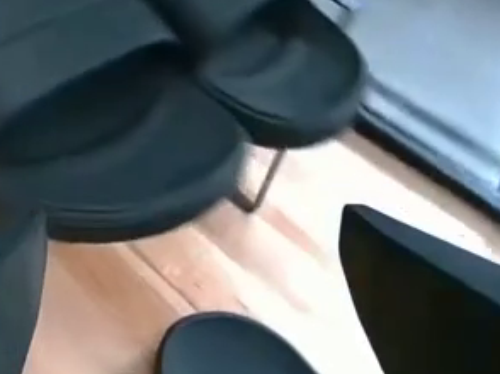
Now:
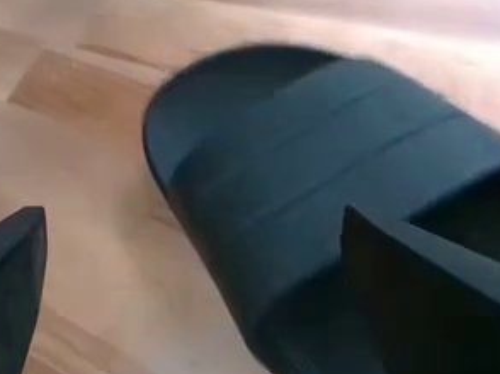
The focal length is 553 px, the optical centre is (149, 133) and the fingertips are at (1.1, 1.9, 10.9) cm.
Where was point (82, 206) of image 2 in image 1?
[70, 367]
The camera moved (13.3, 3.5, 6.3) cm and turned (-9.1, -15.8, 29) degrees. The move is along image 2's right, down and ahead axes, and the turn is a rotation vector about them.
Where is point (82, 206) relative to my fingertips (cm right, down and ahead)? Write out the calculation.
Match in image 1: (70, 367)
Lens distortion: small
Without the rotation = (70, 367) rotated by (9.1, 15.8, -29) degrees = (317, 248)
Disparity in x = 317 - 82 = 235 px
Pixels from centre = 317 - 149 = 168 px
Depth = (focal length * move right - pixels from centre * move ahead) / disparity = (553 * 13.3 - 168 * 6.3) / 235 = (7354.9 - 1058.4) / 235 = 6296.5 / 235 = 26.8 cm
Right of the camera = (x - centre x) * depth / focal length = (82 - 149) * 26.8 / 553 = -3.2 cm
Down from the camera = (y - centre y) * depth / focal length = (206 - 133) * 26.8 / 553 = 3.5 cm
From the fingertips = (right, down, depth) - fingertips = (-3.2, 3.5, 26.8) - (1.1, 1.9, 10.9) = (-4.3, 1.6, 15.9) cm
Would closing now pinch that exact spot? no
